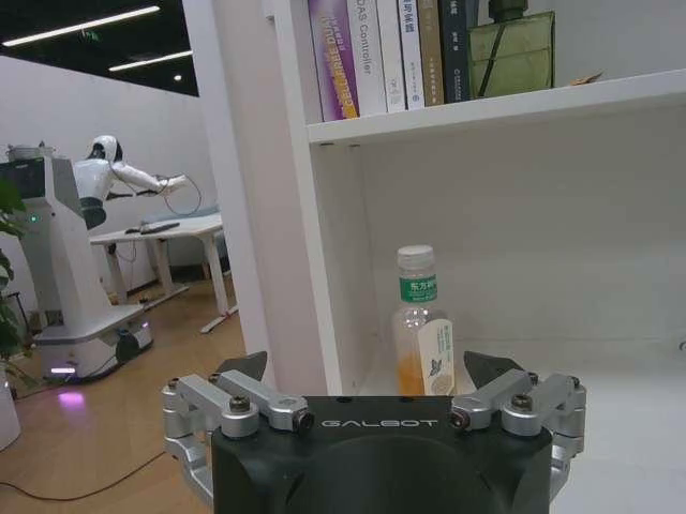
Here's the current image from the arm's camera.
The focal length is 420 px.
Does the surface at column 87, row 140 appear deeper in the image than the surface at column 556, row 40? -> yes
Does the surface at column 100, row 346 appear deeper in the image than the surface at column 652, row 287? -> yes
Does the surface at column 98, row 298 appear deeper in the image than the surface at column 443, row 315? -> yes
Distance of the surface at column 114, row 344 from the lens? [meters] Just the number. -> 2.56
